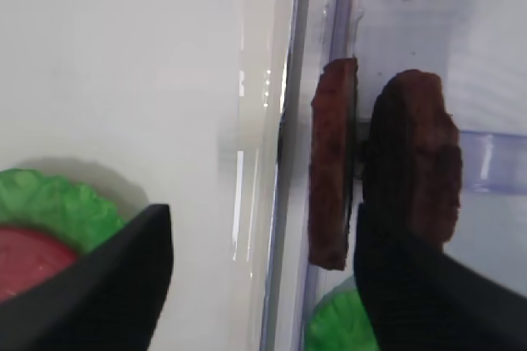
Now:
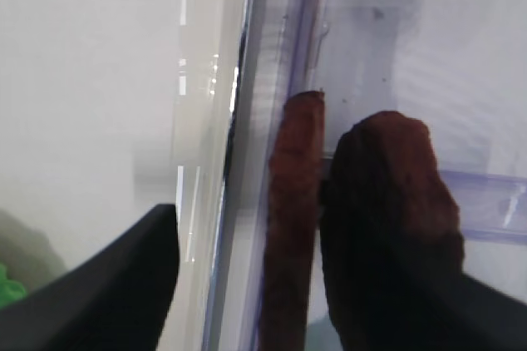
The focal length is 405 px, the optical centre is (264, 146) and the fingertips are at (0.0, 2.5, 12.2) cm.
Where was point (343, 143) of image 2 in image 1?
[377, 104]
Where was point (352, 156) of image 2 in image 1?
[383, 111]
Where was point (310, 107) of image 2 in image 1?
[342, 63]
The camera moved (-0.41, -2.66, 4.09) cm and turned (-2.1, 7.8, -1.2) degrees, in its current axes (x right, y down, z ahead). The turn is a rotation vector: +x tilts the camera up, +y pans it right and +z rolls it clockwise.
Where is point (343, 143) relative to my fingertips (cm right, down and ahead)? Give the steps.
In image 1: (377, 104)
Lens distortion: small
Without the rotation = (377, 104) rotated by (2.1, -7.8, 1.2) degrees = (321, 92)
Shift in y = 92 − 143 = -51 px
Pixels from centre = 92 − 146 = -54 px
Depth = (focal length × move down − pixels from centre × move ahead) ÷ shift = (405 × (-2.66) − (-54) × 4.09) ÷ (-51) = (-1077.3 − (-220.86)) ÷ (-51) = -856.44 ÷ (-51) = 16.8 cm
Right of the camera = (x − centre x) × depth ÷ focal length = (343 − 264) × 16.8 ÷ 405 = 3.3 cm
Down from the camera = (y − centre y) × depth ÷ focal length = (143 − 146) × 16.8 ÷ 405 = -0.1 cm
Offset = (right, down, depth) − fingertips = (3.3, -0.1, 16.8) − (0.0, 2.5, 12.2) = (3.3, -2.6, 4.6) cm
Would closing now pinch that exact spot? no
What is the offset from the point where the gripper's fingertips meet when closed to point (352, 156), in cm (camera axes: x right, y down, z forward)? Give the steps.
In image 1: (383, 111)
Lens distortion: small
Without the rotation = (383, 111) rotated by (2.1, -7.8, 1.2) degrees = (326, 99)
Shift in y = 99 − 156 = -57 px
Pixels from centre = 99 − 146 = -47 px
Depth = (focal length × move down − pixels from centre × move ahead) ÷ shift = (405 × (-2.66) − (-47) × 4.09) ÷ (-57) = (-1077.3 − (-192.23)) ÷ (-57) = -885.07 ÷ (-57) = 15.5 cm
Right of the camera = (x − centre x) × depth ÷ focal length = (352 − 264) × 15.5 ÷ 405 = 3.4 cm
Down from the camera = (y − centre y) × depth ÷ focal length = (156 − 146) × 15.5 ÷ 405 = 0.4 cm
Offset = (right, down, depth) − fingertips = (3.4, 0.4, 15.5) − (0.0, 2.5, 12.2) = (3.4, -2.1, 3.3) cm
Would closing now pinch that exact spot? no
